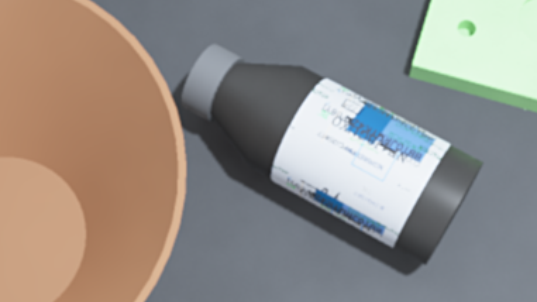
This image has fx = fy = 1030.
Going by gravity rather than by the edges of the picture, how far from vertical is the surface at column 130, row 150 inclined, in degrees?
33°
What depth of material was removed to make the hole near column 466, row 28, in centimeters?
0.8 cm
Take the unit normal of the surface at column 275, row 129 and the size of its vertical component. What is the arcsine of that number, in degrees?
58°
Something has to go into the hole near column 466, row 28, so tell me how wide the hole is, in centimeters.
0.9 cm
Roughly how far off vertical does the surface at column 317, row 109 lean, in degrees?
85°
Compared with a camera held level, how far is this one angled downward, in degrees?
67°
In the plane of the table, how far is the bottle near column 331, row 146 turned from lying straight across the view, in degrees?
31°
